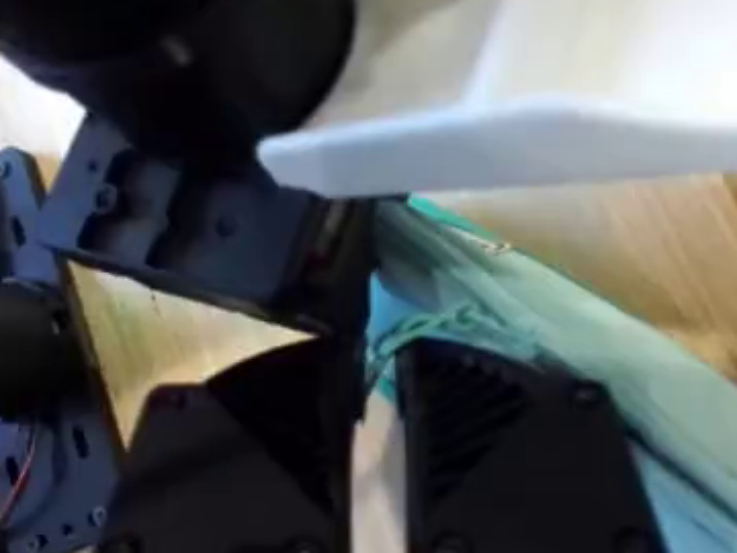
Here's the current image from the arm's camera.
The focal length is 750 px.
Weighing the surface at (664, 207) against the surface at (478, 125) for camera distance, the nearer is the surface at (478, 125).
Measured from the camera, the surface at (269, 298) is seventeen centimetres away.
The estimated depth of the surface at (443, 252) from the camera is twenty centimetres.
